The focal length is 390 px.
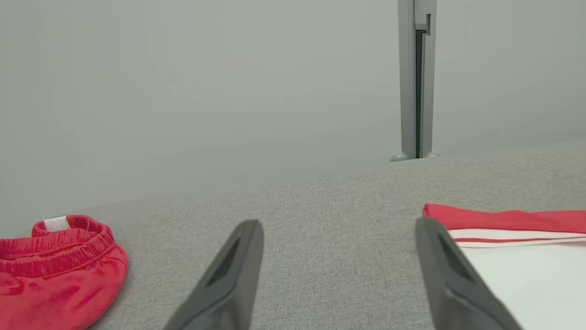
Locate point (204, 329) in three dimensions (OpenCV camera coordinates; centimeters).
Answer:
(-1.7, 3.1, 7.3)

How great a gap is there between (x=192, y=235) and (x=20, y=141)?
0.62 metres

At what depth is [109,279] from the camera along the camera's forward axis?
30.2 cm

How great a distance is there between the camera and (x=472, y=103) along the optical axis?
0.71m

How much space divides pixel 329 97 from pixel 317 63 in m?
0.07

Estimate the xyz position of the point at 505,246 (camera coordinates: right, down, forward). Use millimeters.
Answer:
(147, 56, 247)

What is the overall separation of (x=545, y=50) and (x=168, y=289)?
0.72m

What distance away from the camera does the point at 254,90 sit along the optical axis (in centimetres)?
74.3

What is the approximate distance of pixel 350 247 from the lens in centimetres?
30.0

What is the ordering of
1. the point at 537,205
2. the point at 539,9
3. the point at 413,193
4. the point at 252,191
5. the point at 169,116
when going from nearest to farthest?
1. the point at 537,205
2. the point at 413,193
3. the point at 252,191
4. the point at 539,9
5. the point at 169,116

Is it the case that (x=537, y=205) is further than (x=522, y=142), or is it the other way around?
(x=522, y=142)

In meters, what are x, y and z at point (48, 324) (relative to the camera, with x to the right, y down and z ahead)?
(-0.155, 0.101, 0.252)

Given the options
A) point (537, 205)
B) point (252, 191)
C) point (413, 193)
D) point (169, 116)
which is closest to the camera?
point (537, 205)

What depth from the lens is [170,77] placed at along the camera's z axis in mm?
742

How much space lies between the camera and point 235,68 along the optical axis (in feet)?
2.38

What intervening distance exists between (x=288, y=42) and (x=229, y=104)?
159 millimetres

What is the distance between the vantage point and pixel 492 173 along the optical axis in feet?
1.24

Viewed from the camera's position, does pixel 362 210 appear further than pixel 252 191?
No

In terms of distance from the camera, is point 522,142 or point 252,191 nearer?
point 252,191

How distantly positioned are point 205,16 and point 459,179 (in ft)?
1.70

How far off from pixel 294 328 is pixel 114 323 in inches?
5.14

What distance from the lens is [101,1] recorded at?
0.70 metres

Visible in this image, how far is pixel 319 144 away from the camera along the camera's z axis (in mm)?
776
